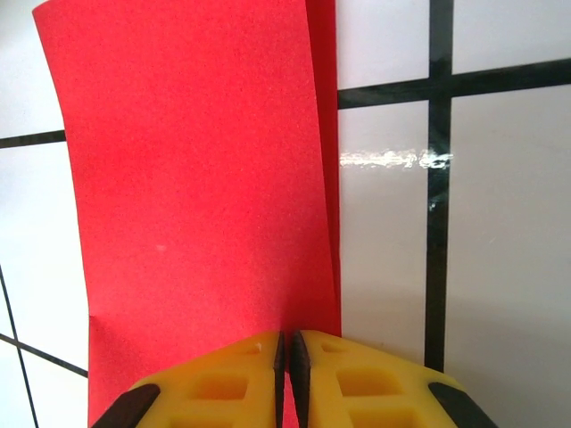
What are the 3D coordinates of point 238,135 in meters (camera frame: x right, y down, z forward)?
(-0.011, -0.020, 0.084)

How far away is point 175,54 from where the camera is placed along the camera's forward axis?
87 mm

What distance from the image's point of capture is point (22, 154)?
0.457 feet

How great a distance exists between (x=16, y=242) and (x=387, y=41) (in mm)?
174

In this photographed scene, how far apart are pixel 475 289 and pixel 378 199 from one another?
26 mm

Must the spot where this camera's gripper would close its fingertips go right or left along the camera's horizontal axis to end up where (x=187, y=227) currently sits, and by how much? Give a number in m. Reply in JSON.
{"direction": "left", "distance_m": 0.030}

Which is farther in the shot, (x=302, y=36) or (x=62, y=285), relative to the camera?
(x=62, y=285)

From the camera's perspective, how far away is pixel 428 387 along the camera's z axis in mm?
61

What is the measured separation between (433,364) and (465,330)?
0.036 ft

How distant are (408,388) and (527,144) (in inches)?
1.85

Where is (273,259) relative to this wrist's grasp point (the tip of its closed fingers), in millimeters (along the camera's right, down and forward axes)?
(-5, -24, -5)

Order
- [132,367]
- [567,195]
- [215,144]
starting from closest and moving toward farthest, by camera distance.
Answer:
[567,195] → [215,144] → [132,367]

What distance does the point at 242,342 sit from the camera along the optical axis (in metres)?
0.08

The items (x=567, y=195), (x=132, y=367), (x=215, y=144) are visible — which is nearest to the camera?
(x=567, y=195)

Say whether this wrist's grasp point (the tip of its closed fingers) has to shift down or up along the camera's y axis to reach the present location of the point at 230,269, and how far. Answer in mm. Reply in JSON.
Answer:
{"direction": "up", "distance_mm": 20}

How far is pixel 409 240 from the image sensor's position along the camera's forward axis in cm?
7.2

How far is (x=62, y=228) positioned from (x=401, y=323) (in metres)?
0.13

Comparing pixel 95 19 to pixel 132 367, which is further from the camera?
pixel 132 367

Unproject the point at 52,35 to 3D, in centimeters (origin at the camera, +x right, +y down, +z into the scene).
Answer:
(-7.4, -5.8, 11.0)

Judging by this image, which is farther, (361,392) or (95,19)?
(95,19)

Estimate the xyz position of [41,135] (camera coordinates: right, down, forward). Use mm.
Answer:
(-91, -31, 130)

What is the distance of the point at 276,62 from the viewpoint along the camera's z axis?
0.07 m

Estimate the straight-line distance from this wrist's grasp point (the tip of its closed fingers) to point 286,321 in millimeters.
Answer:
8

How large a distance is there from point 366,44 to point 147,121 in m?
0.06

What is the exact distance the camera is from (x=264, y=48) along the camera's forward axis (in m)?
0.08

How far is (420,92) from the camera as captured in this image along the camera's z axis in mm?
65

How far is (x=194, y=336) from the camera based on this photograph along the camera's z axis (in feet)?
0.36
